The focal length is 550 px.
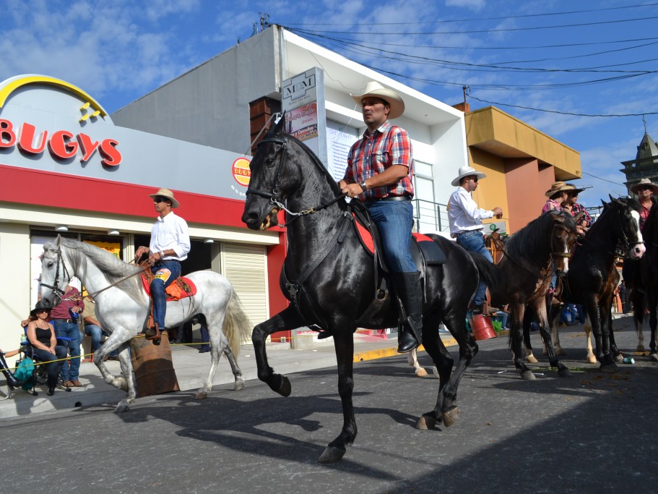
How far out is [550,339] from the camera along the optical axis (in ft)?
25.5

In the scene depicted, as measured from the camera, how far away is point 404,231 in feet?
15.6

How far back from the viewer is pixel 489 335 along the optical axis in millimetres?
11175

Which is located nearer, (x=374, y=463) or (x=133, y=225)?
(x=374, y=463)

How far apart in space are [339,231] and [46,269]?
16.1 feet

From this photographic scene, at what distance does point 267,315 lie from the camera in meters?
17.4

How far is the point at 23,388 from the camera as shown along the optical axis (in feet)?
30.3

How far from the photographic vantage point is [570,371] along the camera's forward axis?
7.59 meters

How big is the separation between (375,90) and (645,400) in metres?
3.99

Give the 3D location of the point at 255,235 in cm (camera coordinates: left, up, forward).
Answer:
(226, 36, 1708)

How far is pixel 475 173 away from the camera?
8.33 metres

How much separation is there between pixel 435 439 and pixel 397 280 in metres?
1.31

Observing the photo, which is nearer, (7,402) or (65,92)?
(7,402)

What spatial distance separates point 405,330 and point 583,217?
539 cm

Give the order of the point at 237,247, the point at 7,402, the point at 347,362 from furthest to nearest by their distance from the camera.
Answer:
1. the point at 237,247
2. the point at 7,402
3. the point at 347,362

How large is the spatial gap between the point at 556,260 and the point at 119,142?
11132mm

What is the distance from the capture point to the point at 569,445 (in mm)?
4015

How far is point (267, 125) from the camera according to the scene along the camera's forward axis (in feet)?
60.4

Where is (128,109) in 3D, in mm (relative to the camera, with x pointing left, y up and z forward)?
(9063, 6198, 25190)

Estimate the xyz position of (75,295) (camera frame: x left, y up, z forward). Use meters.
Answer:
(3.88, -0.74, 8.55)

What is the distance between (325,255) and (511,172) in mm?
28096

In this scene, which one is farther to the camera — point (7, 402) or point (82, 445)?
point (7, 402)

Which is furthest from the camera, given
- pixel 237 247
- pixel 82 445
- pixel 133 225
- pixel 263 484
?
pixel 237 247
